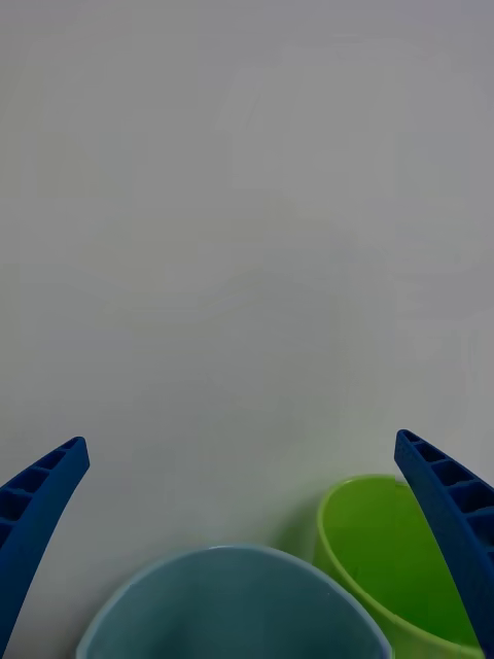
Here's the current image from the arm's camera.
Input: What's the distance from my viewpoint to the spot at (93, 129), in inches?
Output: about 7.9 inches
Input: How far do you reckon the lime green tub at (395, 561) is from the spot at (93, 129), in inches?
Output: about 16.5 inches
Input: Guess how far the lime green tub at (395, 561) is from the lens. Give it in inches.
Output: about 14.7 inches
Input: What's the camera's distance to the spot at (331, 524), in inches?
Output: about 13.5 inches
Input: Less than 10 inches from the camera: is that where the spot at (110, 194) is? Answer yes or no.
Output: yes
